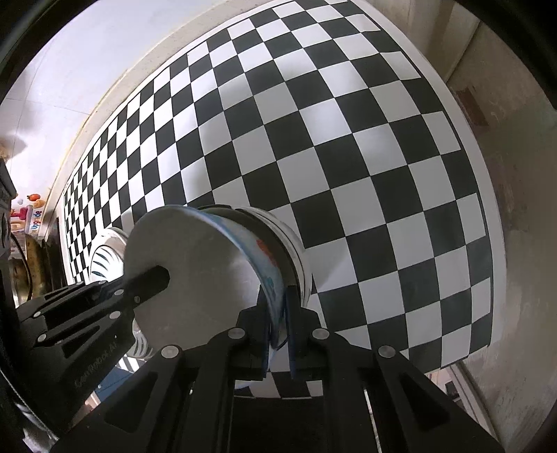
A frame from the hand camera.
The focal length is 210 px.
Prompt: Checking: how far is the point at x=325, y=250 from my camera right now?
Response: 0.187 metres

Prompt: Relative to the point at x=449, y=222, how far back does the point at x=387, y=320 sit?
Response: 0.024 metres

Prompt: Depth of the point at x=357, y=323 from the viewer?
Response: 0.180 metres

Prompt: So how far is the point at x=325, y=250 from the point at x=420, y=244?
Response: 0.088 metres

